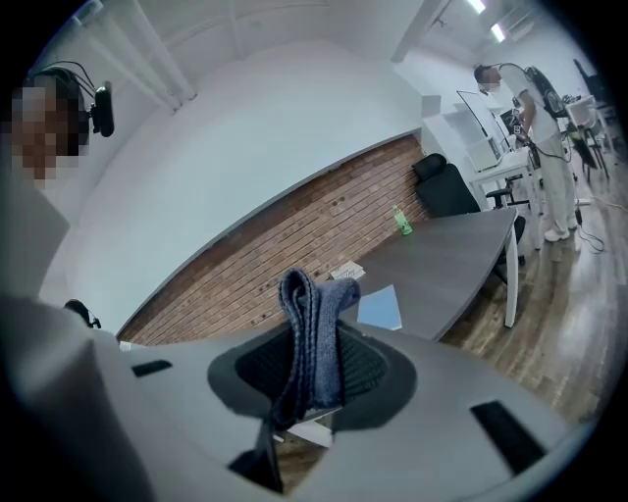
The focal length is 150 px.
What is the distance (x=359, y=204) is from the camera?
3.450 feet

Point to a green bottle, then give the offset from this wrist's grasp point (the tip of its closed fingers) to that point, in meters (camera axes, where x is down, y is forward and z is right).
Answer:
(400, 221), offset (-0.232, 0.785, 0.596)

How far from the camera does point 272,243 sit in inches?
39.62

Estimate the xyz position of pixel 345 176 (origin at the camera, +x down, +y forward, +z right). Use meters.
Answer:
(-0.535, 1.035, 0.252)

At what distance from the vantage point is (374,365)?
0.059 m

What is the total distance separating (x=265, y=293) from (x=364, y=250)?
79.1 centimetres

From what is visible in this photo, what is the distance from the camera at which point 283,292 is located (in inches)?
4.05

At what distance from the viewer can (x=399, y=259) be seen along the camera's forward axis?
0.693 m

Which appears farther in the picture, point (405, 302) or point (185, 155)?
point (185, 155)

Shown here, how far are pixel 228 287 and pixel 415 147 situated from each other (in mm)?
2047

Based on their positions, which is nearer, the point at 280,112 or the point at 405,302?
the point at 405,302

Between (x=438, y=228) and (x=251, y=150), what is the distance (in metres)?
1.238

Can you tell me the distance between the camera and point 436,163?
3.034 ft

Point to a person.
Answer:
[536, 109]

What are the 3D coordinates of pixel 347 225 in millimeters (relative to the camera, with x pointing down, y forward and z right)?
(-167, 1048, 258)

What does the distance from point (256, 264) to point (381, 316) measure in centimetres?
84.6

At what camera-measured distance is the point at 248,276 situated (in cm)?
99.8

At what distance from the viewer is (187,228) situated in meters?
0.805

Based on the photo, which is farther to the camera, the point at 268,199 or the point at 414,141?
the point at 414,141
